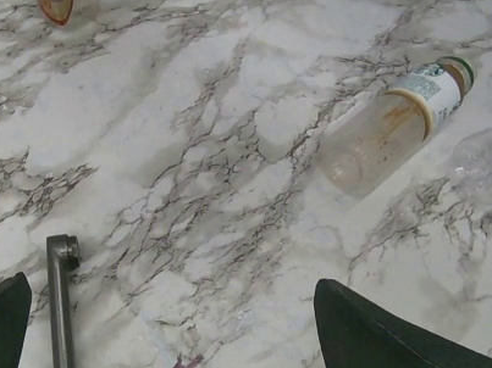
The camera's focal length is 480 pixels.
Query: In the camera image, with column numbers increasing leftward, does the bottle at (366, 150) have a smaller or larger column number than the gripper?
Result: smaller
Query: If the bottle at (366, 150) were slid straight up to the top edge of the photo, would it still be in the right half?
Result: yes
